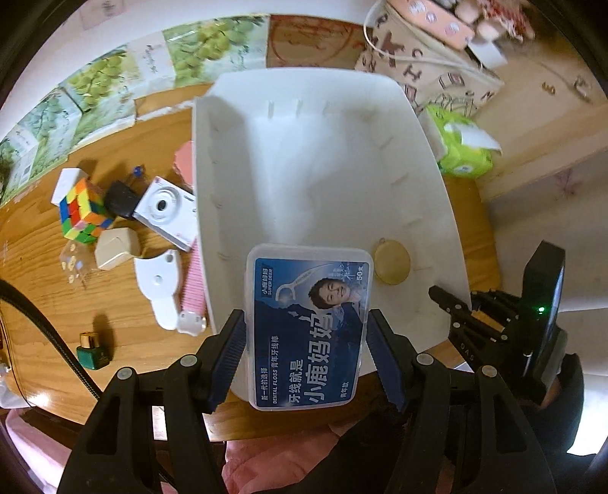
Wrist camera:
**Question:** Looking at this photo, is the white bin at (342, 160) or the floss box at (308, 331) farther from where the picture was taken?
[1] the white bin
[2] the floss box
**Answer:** [1] the white bin

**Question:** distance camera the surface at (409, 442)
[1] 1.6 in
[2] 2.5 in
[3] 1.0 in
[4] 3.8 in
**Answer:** [1] 1.6 in

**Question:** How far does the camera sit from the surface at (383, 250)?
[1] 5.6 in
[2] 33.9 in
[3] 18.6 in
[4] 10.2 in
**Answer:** [4] 10.2 in

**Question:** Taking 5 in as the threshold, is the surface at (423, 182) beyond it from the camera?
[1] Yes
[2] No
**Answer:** [1] Yes

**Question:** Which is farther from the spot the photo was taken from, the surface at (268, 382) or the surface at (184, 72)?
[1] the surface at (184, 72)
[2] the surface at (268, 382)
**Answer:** [1] the surface at (184, 72)

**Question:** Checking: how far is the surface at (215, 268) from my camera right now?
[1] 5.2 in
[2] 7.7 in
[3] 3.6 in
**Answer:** [2] 7.7 in

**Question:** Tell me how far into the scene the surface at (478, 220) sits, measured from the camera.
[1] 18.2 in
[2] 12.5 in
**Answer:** [2] 12.5 in

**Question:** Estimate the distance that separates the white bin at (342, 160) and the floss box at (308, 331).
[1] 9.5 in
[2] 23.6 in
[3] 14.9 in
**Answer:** [1] 9.5 in

